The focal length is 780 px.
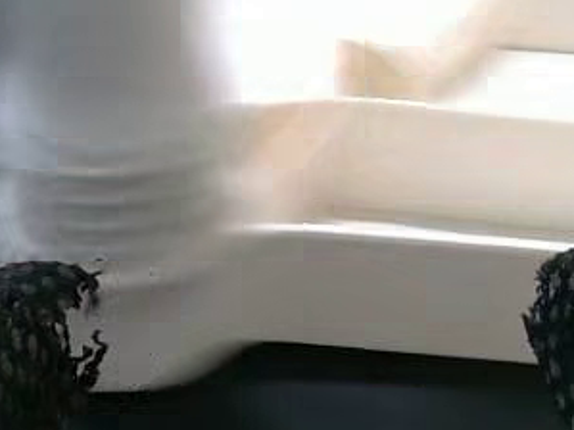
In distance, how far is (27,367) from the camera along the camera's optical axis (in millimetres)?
79

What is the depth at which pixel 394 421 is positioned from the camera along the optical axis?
0.161 meters

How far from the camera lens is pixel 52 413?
8.4 cm

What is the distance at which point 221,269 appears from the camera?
146 mm

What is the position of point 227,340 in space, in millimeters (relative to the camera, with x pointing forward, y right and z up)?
(165, -13, -27)

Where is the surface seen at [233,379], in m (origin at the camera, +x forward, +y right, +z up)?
(0.164, -0.012, -0.035)

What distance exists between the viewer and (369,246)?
14.5 cm

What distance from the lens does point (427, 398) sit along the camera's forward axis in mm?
165

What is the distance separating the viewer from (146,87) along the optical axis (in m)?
0.124

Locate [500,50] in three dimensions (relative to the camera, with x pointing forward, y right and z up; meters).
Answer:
(0.281, 0.074, 0.056)

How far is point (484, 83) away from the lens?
261 millimetres

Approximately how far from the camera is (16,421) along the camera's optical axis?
7.4 centimetres
